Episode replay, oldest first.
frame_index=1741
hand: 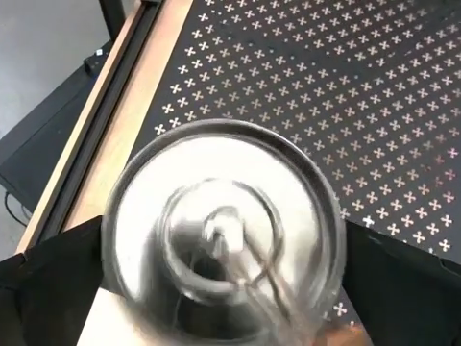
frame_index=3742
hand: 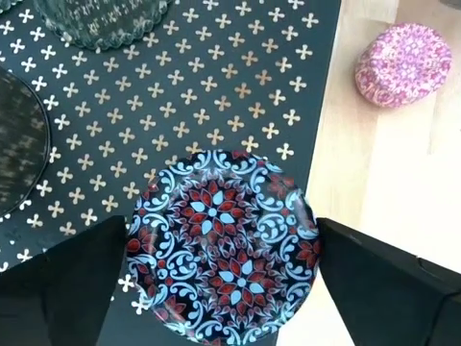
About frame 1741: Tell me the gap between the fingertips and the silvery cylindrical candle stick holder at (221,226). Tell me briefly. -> Close to 11 mm.
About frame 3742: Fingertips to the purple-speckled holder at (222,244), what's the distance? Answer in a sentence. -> The gap is 14 mm.
